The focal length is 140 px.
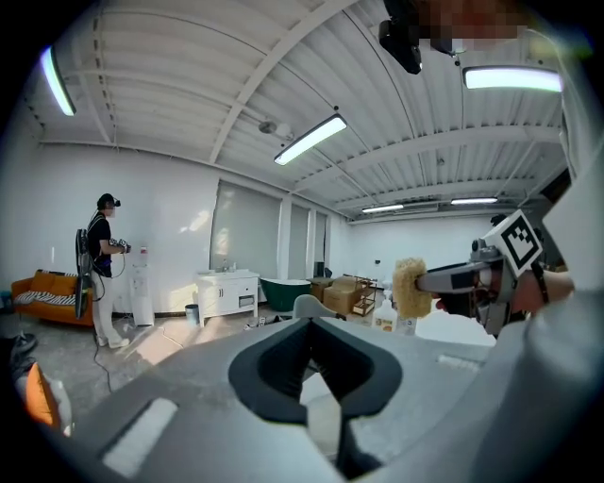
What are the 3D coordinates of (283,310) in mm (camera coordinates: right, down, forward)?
(-401, 1203, 2440)

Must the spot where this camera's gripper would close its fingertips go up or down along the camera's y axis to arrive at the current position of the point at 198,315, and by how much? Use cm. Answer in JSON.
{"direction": "down", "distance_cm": 96.0}

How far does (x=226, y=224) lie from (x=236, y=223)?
7.97 inches

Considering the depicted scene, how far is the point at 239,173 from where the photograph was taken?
89.49 inches

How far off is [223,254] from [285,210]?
1.660m

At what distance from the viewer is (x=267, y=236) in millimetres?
3040

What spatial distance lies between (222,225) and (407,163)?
11.188 ft

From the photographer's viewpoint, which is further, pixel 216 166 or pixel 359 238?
pixel 359 238

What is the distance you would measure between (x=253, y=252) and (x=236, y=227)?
597 mm

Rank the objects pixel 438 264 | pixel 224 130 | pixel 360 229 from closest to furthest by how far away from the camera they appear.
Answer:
pixel 224 130 < pixel 438 264 < pixel 360 229

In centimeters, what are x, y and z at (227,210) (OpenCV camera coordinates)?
(-144.6, -63.4, 242.5)

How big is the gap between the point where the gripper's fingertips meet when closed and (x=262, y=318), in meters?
2.096

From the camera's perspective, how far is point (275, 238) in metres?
3.180

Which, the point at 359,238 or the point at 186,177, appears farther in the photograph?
the point at 359,238

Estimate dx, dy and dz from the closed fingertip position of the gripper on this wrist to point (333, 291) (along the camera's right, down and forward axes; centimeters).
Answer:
(54.2, 86.1, 260.2)

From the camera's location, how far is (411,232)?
3.607 meters

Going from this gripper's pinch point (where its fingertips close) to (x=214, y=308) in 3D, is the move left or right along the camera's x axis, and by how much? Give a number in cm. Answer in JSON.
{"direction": "left", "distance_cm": 132.7}

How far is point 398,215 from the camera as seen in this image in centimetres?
367.2

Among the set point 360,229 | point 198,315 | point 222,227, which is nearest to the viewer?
point 198,315

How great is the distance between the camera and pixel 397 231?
12.685 feet

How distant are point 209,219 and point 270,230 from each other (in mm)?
1294

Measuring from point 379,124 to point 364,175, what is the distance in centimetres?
126.5

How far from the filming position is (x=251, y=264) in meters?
2.759

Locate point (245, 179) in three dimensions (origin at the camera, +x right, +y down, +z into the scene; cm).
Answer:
(-118.9, -129.8, 257.0)

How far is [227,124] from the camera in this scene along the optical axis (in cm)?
124.6

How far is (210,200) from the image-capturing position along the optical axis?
2131mm

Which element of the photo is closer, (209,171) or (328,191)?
(209,171)
